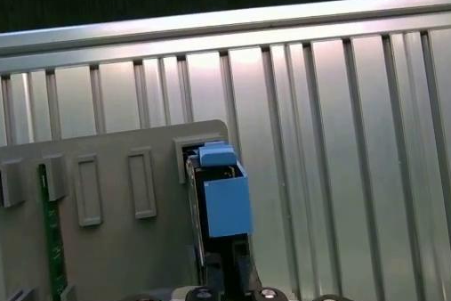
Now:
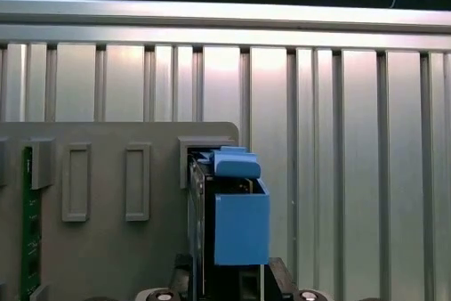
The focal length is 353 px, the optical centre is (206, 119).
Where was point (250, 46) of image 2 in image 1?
[228, 49]
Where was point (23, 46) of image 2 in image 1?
[24, 75]
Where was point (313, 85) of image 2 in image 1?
[289, 76]
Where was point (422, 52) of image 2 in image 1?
[383, 34]
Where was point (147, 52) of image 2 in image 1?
[136, 66]
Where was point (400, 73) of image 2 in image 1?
[366, 56]
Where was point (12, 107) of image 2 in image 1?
[21, 130]
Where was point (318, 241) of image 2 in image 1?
[311, 216]
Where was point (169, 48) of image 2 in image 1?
[155, 60]
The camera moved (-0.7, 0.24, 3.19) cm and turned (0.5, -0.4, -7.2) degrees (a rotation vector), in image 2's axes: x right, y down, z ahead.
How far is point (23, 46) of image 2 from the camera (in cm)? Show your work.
Same point in image 1: (24, 75)
Lens distortion: small
Without the rotation = (24, 75) rotated by (-0.5, 0.4, 7.2) degrees = (34, 56)
Disparity in x = 34 - 23 = 11 px
Pixels from centre = 34 - 206 = -172 px
Depth = (focal length · move right - pixels from centre · move ahead) / disparity = (353 · (-0.7) - (-172) · 3.19) / 11 = (-247.1 - (-548.68)) / 11 = 301.58 / 11 = 27.4 cm
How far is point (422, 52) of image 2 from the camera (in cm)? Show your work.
Same point in image 1: (383, 34)
Lens distortion: small
Without the rotation = (383, 34) rotated by (-0.5, 0.4, 7.2) degrees = (395, 60)
Disparity in x = 395 - 422 = -27 px
Pixels from centre = 395 - 206 = 189 px
Depth = (focal length · move right - pixels from centre · move ahead) / disparity = (353 · (-0.7) - 189 · 3.19) / (-27) = (-247.1 - 602.91) / (-27) = -850.01 / (-27) = 31.5 cm
